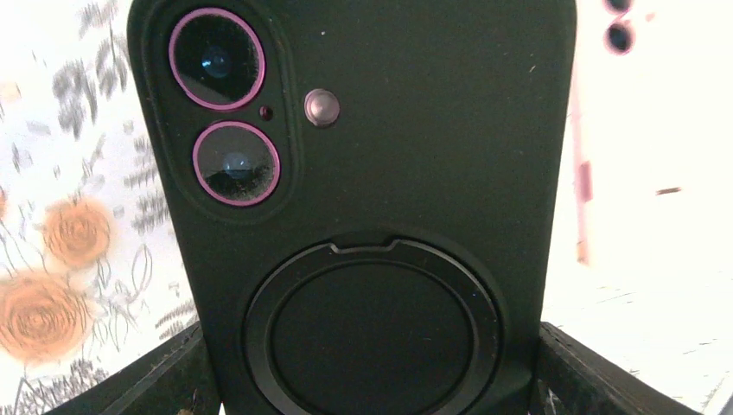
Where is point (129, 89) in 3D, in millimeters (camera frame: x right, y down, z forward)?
(-103, -51, 160)

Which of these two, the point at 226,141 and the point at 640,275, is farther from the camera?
the point at 640,275

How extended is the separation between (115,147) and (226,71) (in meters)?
0.13

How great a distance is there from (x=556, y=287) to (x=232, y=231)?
0.572 feet

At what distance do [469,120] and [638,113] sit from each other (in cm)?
15.9

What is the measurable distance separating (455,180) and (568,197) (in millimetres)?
145

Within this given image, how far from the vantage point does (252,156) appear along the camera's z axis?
6.6 cm

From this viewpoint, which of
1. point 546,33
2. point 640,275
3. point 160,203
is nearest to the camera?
point 546,33

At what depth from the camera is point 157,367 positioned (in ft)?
0.22

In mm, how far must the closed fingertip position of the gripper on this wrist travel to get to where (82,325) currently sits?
150

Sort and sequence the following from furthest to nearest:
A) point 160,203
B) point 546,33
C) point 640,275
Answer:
point 640,275, point 160,203, point 546,33

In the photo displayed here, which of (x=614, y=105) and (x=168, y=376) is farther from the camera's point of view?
(x=614, y=105)

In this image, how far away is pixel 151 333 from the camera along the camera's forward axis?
0.559 feet

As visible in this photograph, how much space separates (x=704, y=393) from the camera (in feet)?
0.68

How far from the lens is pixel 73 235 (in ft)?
0.54

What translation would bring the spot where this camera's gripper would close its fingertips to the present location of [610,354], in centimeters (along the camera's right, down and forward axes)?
(12.7, 4.5, 10.2)

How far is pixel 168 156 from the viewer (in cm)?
6.7

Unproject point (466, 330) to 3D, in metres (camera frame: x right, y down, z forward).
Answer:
(0.020, 0.026, 0.077)

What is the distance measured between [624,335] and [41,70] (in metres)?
0.30

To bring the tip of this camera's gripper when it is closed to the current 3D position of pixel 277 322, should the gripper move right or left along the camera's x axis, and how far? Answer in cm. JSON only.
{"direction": "left", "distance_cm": 2.0}

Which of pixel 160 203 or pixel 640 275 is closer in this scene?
pixel 160 203

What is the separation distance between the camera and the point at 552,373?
78 mm

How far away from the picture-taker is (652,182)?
0.587ft

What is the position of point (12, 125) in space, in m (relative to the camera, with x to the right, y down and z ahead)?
(-0.150, -0.034, 0.157)

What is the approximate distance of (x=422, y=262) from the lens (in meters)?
0.07

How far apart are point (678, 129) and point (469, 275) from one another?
175 mm

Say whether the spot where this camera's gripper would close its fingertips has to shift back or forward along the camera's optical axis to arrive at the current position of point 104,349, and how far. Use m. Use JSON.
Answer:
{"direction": "forward", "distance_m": 0.074}
